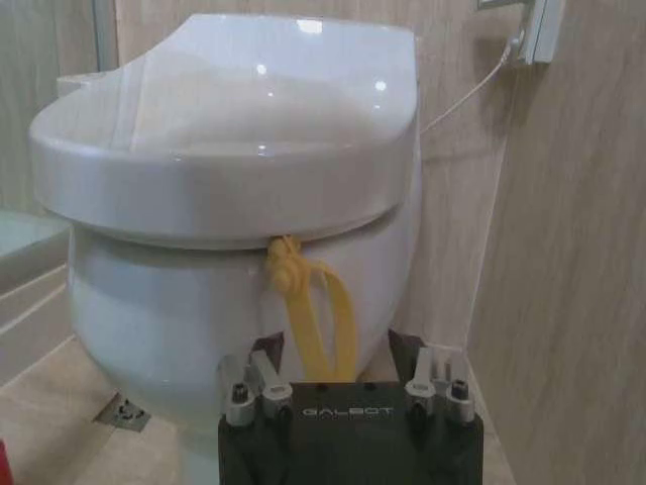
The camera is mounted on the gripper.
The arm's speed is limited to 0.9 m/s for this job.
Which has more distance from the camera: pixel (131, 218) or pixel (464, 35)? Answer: pixel (464, 35)
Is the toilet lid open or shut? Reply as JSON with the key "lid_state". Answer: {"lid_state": "shut"}
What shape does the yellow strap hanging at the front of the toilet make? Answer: It makes a long, narrow loop.
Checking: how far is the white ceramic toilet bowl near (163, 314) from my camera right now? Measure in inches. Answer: 7.8in
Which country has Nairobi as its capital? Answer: Kenya
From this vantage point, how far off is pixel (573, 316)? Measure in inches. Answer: 18.9in
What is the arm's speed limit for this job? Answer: 0.9 m/s
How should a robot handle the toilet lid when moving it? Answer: It should move the lid slowly and gently so that it doesn't slam or crack.
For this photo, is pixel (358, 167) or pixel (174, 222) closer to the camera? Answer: pixel (174, 222)
